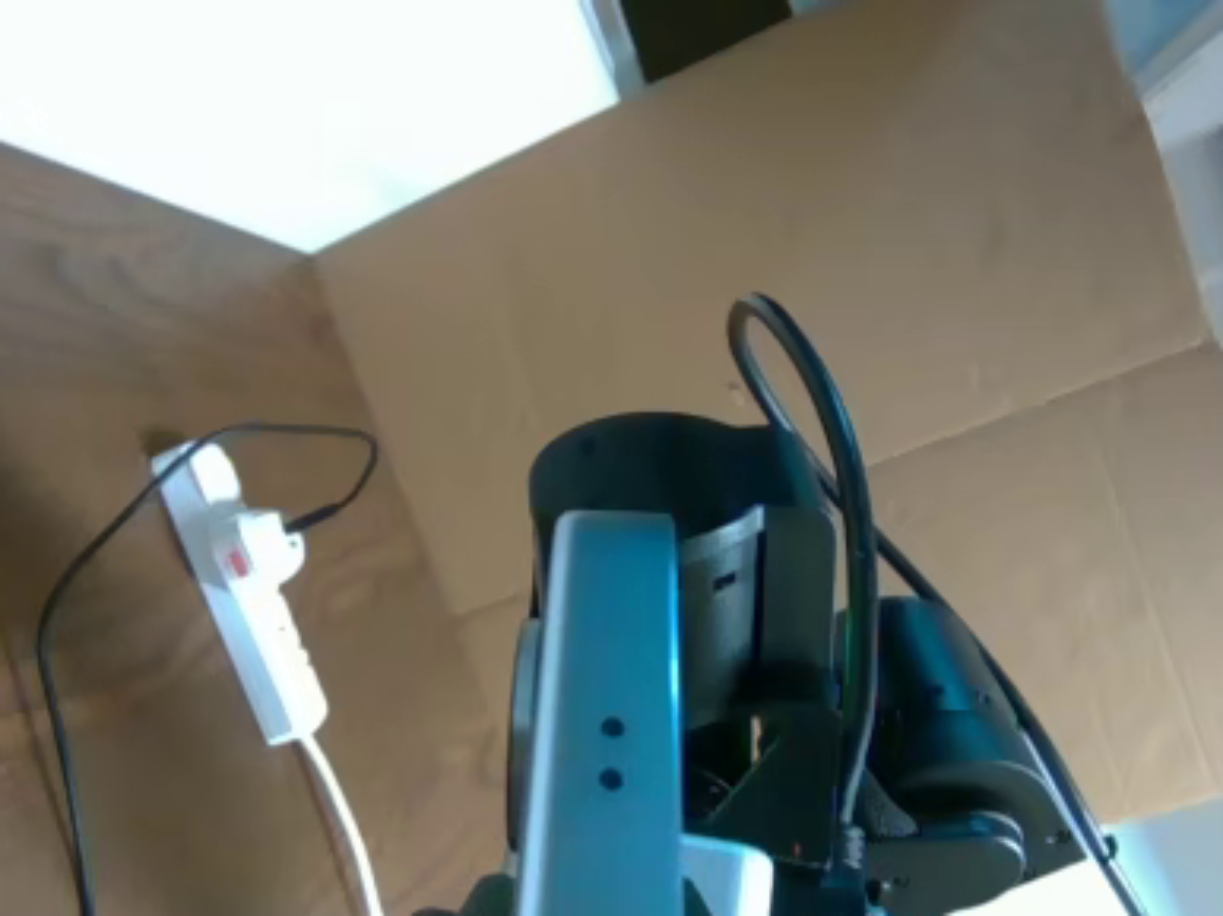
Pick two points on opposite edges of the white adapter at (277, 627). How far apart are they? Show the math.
Actual size: about 20.4 cm
Edges: (200, 448), (320, 724)
Size in the image = sqrt((320 - 200)^2 + (724 - 448)^2) = 301 px
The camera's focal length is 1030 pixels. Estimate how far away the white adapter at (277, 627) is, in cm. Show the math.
Depth = focal length * actual size / size in the image = 1030 * 20.4 / 301 = 69.8 cm
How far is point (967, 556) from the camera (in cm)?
97.2
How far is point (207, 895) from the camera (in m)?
0.576
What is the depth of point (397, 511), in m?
1.085
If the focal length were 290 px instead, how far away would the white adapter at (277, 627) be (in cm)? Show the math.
Depth = focal length * actual size / size in the image = 290 * 20.4 / 301 = 19.7 cm
